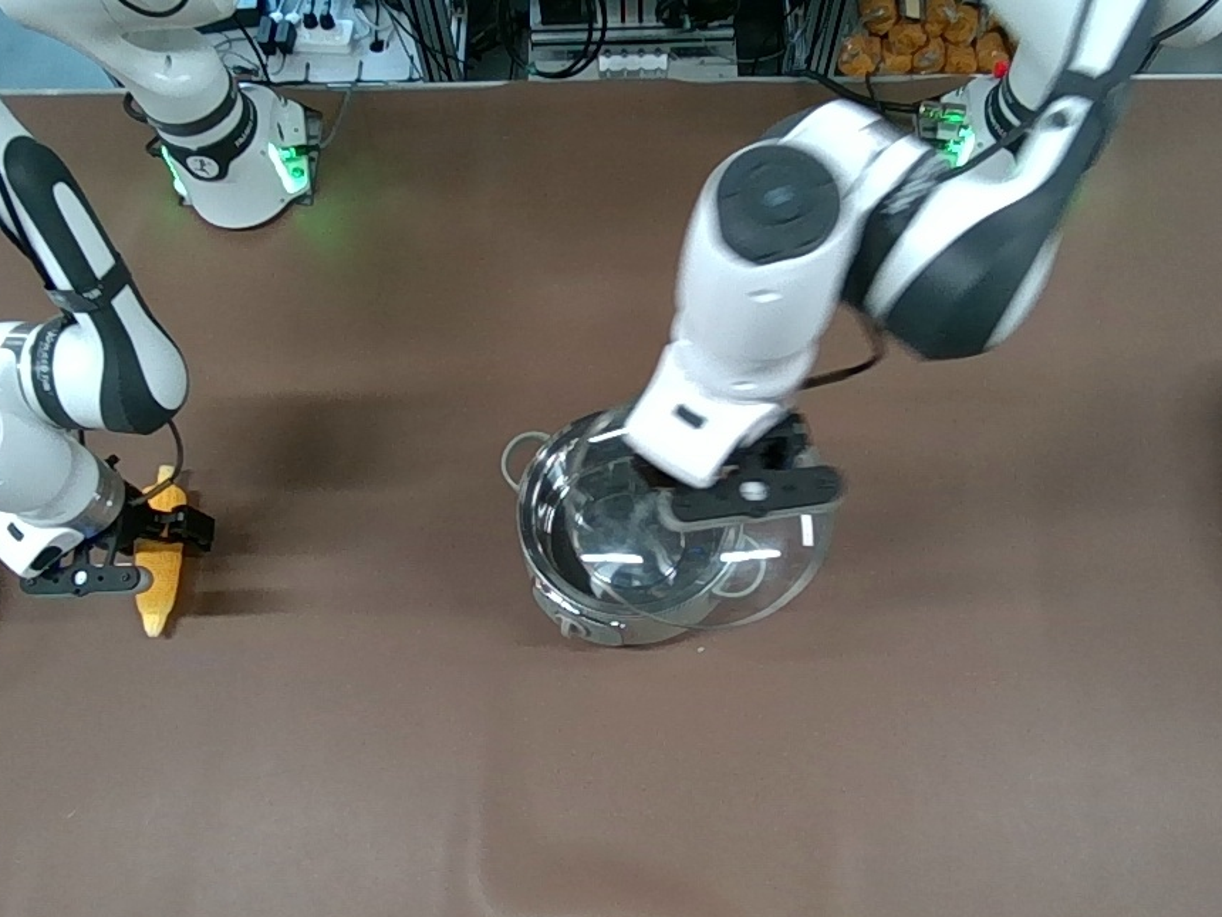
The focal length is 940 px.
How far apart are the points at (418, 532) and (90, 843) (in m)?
0.48
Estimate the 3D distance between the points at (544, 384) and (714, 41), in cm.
144.6
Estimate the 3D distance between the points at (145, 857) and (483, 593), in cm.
45.3
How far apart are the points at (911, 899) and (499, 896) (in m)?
0.43
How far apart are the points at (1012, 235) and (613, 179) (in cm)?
87.6
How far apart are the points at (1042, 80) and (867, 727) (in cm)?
75.4
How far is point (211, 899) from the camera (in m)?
0.98
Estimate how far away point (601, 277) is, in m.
1.23
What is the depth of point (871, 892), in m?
0.97
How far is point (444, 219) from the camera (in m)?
1.27
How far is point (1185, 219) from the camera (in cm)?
125.2
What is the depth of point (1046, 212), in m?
0.50
